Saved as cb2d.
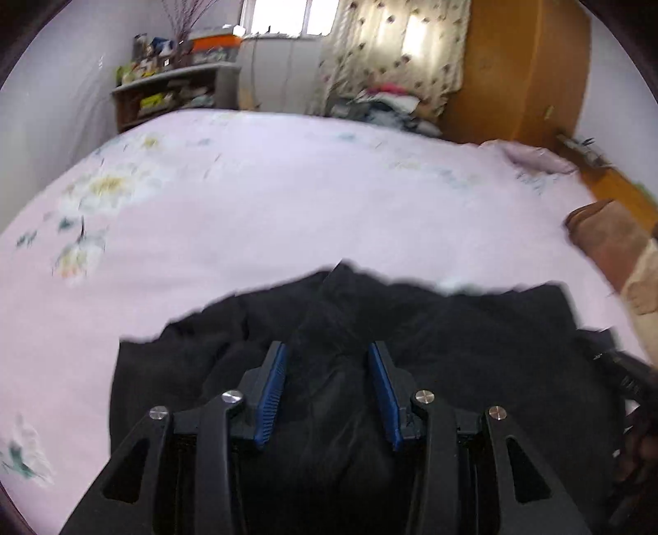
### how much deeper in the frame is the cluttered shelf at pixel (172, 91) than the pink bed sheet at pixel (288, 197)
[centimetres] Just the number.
65.3

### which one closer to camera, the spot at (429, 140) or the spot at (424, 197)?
spot at (424, 197)

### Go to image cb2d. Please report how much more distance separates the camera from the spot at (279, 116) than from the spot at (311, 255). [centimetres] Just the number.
47.1

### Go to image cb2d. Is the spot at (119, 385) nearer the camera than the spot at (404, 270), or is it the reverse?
spot at (119, 385)

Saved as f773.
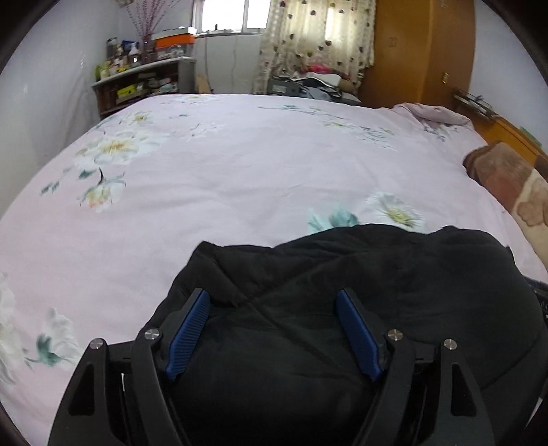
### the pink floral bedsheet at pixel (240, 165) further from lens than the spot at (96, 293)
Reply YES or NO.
YES

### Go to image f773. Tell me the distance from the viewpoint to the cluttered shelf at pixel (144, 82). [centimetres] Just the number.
103.2

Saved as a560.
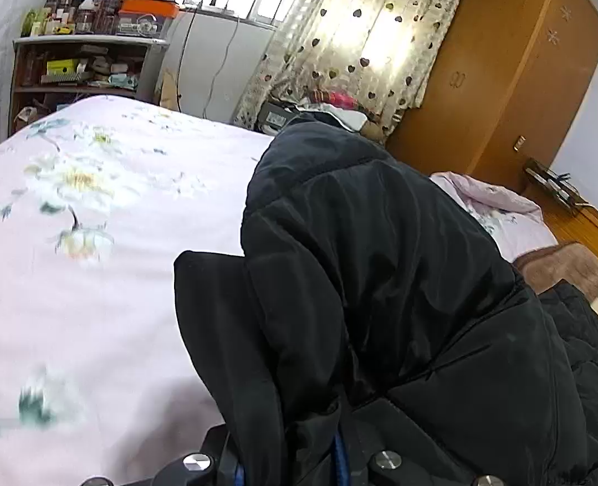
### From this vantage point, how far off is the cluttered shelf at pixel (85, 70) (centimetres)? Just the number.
124.6

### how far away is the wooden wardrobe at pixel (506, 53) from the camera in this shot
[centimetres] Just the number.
125.0

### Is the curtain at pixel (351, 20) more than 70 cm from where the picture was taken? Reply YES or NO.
YES

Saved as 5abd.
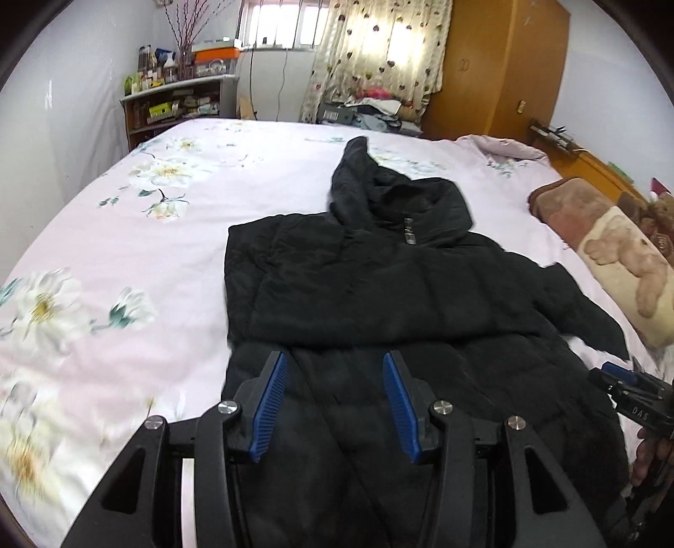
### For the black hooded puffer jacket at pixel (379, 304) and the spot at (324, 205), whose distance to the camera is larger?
spot at (324, 205)

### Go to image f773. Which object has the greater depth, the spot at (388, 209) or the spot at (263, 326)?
spot at (388, 209)

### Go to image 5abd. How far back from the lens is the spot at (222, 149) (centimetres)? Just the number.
59.3

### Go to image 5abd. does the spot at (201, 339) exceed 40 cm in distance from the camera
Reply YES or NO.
NO

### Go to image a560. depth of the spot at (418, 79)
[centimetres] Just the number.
180.7

